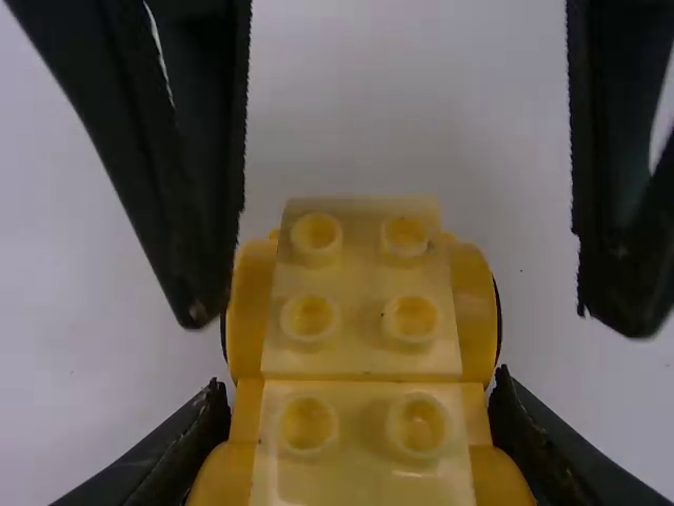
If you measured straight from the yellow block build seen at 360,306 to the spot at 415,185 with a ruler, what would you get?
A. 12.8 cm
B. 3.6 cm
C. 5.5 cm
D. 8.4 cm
D. 8.4 cm
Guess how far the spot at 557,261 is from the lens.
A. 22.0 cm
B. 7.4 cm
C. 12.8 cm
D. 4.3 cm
C. 12.8 cm
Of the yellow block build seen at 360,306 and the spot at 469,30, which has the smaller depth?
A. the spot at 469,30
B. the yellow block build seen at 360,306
B. the yellow block build seen at 360,306
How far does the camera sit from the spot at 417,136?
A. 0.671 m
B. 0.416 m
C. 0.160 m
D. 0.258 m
C. 0.160 m
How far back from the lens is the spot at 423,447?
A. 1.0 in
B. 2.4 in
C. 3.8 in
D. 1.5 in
B. 2.4 in
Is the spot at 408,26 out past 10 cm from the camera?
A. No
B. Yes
B. Yes
